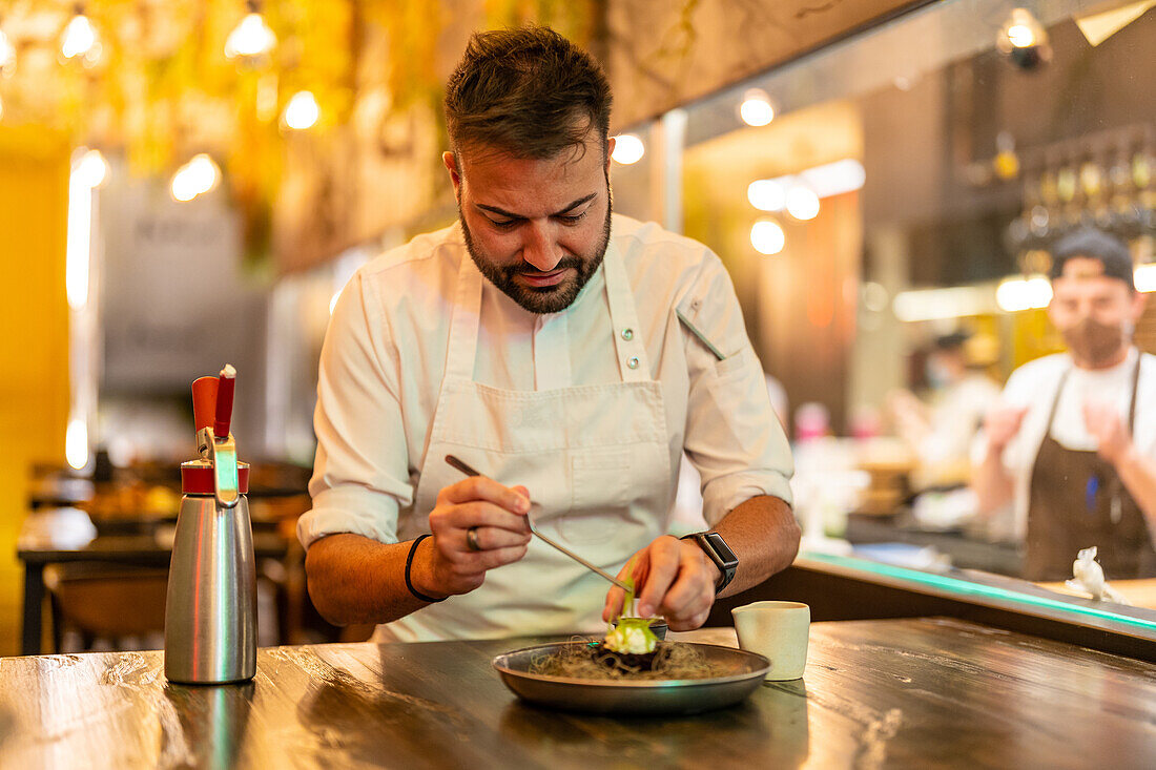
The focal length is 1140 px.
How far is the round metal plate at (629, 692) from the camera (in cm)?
110.4
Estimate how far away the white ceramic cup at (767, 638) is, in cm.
131.1
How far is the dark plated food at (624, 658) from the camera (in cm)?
117.4
